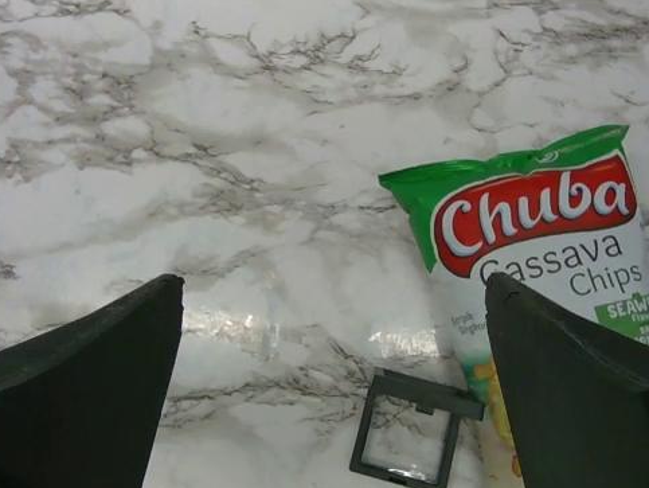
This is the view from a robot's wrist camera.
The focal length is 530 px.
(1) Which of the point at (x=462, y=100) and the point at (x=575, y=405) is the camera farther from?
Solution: the point at (x=462, y=100)
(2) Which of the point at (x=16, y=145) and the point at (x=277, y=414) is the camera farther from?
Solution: the point at (x=16, y=145)
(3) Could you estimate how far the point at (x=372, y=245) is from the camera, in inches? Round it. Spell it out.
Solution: seventeen inches
